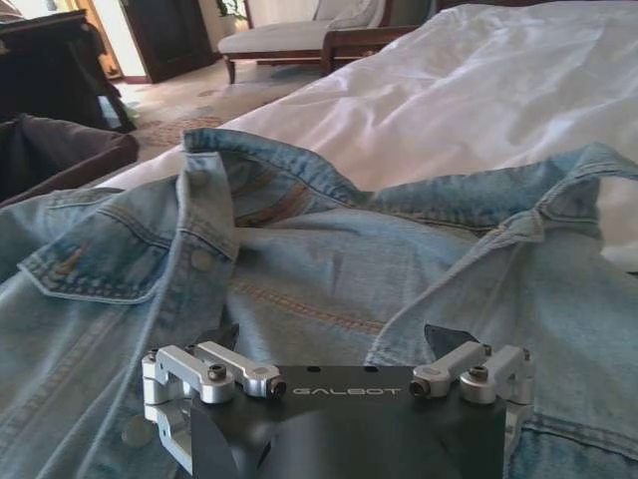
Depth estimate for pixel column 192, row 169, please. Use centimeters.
35.3
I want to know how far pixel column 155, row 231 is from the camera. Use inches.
13.1
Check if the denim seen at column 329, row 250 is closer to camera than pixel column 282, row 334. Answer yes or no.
no
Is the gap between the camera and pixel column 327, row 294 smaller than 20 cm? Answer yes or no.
no
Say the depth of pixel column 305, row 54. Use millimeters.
3050
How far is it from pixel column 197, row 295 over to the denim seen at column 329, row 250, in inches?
4.4
